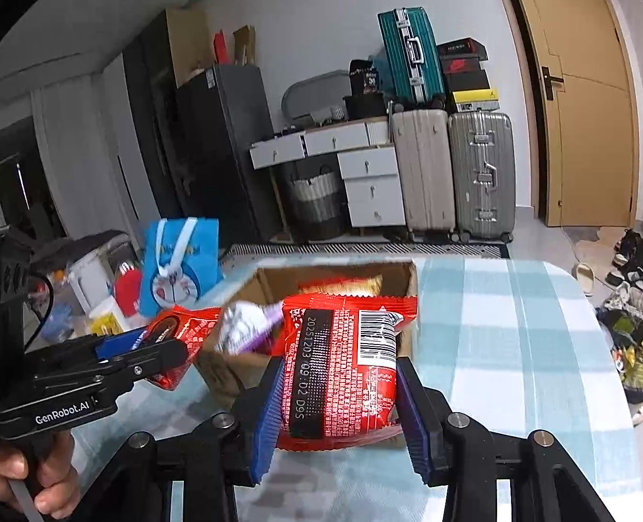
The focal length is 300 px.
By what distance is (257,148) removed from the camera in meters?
2.177

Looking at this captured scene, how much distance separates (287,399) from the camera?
10.6cm

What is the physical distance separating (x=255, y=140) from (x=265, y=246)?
926 millimetres

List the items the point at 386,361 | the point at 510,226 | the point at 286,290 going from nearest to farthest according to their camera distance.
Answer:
the point at 386,361
the point at 286,290
the point at 510,226

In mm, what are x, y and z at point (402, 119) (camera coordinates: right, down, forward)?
(486, -895, 1637)

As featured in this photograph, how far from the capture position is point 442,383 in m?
0.304

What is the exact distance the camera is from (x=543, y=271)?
0.450m

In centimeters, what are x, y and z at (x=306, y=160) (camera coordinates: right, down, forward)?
(-12.2, -80.3, 224.5)

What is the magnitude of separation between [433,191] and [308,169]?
3.225 feet

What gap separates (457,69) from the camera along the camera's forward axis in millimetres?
1430

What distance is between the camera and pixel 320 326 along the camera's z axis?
4.94 inches

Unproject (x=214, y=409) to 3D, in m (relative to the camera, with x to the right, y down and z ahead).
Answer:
(-0.149, 0.195, 0.343)

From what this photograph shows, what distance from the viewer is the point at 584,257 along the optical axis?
1.309 m

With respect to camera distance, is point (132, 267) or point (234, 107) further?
point (234, 107)

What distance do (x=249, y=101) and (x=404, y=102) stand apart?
1.339 m

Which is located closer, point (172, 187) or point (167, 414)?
point (167, 414)

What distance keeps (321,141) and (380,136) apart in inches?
16.48

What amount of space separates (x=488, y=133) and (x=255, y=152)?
168.4cm

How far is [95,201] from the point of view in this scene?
2.841m

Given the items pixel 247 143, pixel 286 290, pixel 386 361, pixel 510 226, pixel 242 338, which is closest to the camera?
pixel 386 361

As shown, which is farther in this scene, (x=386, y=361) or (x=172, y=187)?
(x=172, y=187)

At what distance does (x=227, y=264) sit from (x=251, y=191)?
0.634 m

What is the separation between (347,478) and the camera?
22.5 cm
